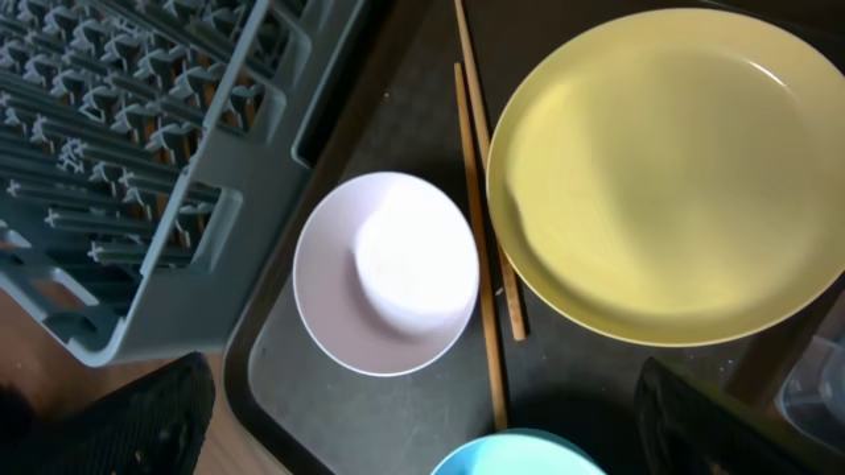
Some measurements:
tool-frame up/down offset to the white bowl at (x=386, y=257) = Down by 6.7 cm.
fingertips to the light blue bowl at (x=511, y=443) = 17.1 cm.
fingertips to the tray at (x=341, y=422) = 23.5 cm.
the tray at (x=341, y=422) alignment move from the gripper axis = Left by 5.5 cm; down by 17.5 cm.
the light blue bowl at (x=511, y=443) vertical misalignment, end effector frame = Down by 13.2 cm.
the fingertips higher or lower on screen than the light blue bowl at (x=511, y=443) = Higher.
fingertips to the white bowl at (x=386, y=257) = 20.5 cm.
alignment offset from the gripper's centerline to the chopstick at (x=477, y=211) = Right by 3.7 cm; down by 3.1 cm.
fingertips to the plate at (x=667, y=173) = 22.0 cm.
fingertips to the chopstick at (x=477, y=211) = 19.6 cm.
